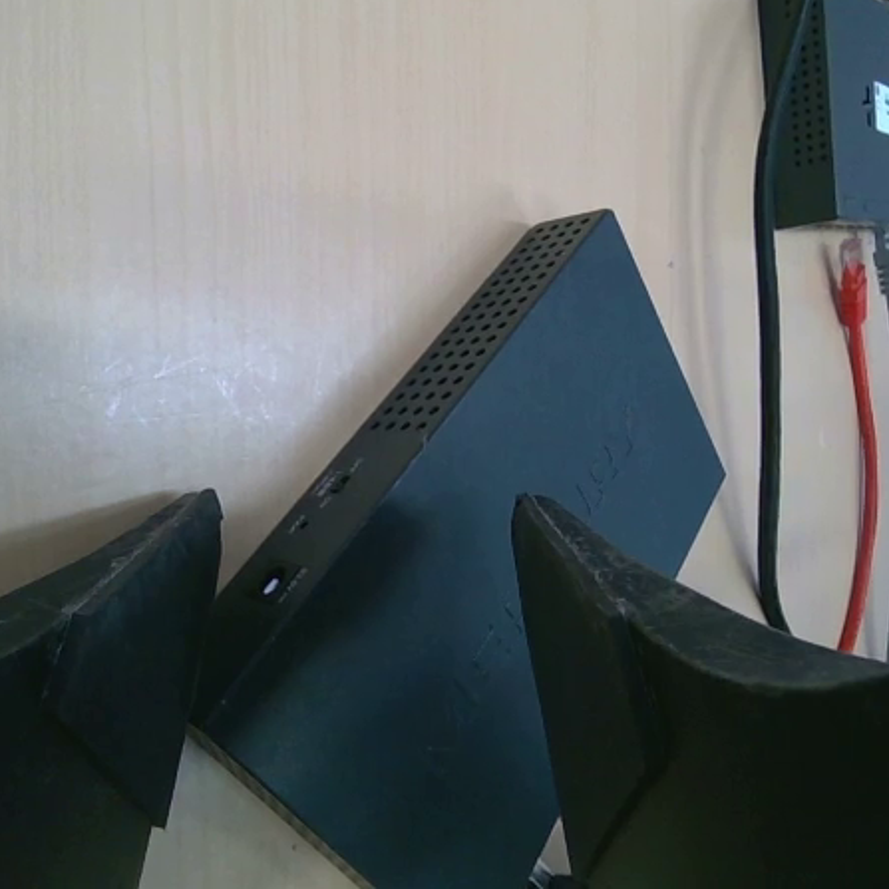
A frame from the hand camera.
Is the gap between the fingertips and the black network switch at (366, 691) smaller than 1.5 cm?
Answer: No
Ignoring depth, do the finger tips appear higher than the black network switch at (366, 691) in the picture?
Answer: Yes
